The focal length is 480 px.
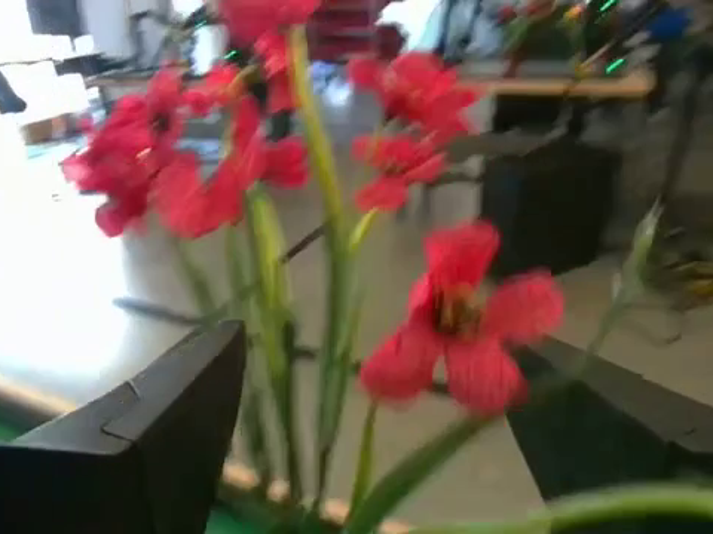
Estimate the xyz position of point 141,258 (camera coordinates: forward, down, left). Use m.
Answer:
(2.685, -0.047, 1.221)

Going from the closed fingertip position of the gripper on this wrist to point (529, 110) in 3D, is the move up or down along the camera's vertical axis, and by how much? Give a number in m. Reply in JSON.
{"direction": "up", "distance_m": 0.845}

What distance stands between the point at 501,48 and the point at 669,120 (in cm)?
101.0

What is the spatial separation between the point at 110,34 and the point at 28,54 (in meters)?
0.66

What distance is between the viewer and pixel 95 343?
1.99m

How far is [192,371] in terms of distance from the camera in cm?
7.6

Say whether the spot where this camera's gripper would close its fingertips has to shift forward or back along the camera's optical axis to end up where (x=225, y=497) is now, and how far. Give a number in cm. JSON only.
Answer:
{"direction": "forward", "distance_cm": 27.6}

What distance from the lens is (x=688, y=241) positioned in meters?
2.61

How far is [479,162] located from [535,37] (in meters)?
0.73

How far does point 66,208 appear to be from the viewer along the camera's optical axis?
3.43m

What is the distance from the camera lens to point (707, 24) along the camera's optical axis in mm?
2434

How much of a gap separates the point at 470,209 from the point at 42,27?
11.452 ft

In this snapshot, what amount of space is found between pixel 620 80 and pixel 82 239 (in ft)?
10.17

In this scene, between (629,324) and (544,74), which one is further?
(544,74)

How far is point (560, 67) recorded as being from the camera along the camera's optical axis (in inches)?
97.98

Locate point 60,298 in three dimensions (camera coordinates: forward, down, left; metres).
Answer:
(2.321, 0.159, 1.472)

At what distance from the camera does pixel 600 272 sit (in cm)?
240.4

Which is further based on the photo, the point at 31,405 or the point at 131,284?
the point at 131,284

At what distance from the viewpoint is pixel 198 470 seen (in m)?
0.07

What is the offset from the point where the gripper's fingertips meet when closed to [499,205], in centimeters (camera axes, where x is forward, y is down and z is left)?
(203.8, -28.9, -62.0)

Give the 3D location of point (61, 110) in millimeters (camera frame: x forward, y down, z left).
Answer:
(3831, -1290, 2429)

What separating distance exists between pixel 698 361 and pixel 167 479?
2.19m

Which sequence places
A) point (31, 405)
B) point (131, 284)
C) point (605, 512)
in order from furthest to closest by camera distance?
1. point (131, 284)
2. point (31, 405)
3. point (605, 512)

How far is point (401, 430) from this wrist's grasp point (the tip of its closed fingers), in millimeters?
1541

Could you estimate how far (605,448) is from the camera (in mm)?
75

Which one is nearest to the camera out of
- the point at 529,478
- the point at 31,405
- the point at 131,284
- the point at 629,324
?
the point at 31,405

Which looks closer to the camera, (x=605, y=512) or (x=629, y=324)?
(x=605, y=512)
